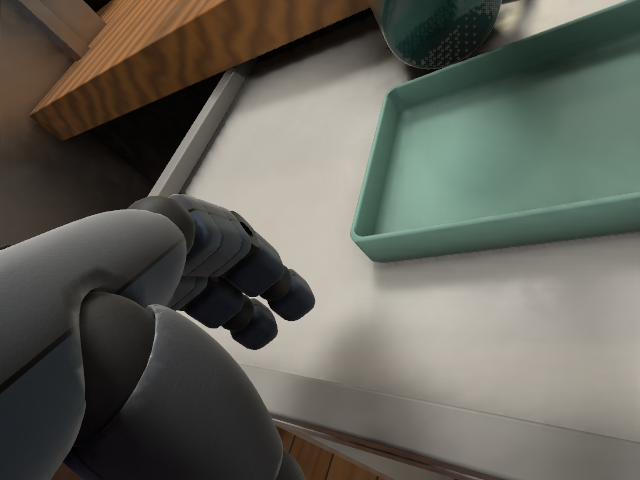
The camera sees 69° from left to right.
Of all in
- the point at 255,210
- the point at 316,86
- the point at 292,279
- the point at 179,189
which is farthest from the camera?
the point at 179,189

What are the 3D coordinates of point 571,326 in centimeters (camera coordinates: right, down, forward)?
(11.0, 3.8, 20.2)

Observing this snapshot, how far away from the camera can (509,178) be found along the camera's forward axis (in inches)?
10.33

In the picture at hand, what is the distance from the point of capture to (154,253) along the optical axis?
0.295ft

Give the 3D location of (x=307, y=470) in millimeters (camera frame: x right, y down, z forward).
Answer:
(-32, 596, 1195)

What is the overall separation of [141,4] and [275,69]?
0.437m

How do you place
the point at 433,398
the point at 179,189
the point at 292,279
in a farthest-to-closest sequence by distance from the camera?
the point at 179,189, the point at 433,398, the point at 292,279

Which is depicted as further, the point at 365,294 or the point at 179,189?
the point at 179,189

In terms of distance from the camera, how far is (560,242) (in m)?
0.227

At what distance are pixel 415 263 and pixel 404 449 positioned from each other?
4.40 inches

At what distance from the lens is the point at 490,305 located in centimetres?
22.9

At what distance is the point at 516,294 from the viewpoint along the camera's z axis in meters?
0.225

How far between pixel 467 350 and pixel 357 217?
10.1 centimetres

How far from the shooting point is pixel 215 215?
5.28 inches

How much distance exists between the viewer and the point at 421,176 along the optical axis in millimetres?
304

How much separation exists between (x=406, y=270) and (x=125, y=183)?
33.91 inches

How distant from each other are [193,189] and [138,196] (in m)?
0.565

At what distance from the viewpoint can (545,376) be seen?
197 mm

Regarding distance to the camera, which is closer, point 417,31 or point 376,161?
point 376,161

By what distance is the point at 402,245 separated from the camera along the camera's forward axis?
260mm

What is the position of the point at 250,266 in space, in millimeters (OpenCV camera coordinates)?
(-24, 9, 157)

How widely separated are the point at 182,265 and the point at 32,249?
3.3 cm
